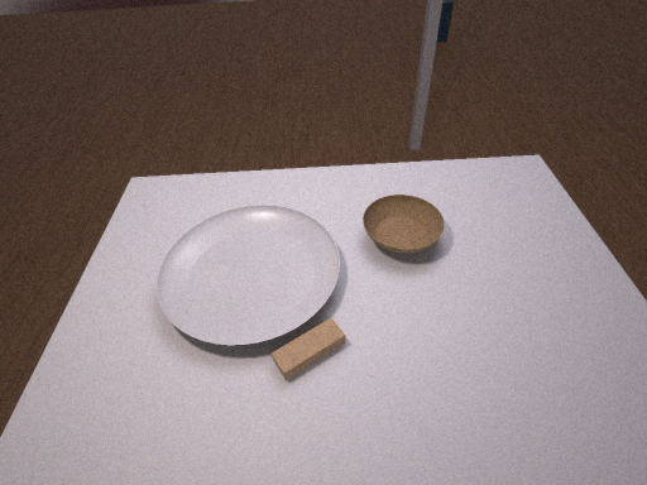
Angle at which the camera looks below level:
46°
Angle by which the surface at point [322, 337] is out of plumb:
90°
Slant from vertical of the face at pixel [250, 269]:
90°
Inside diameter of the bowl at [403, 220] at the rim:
3.9in
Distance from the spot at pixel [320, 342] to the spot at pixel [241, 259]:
6.4in
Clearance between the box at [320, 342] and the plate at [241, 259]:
0.4in
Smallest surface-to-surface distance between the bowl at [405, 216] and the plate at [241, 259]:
1.6in
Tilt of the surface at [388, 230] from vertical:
90°
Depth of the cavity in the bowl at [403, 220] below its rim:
0.9in
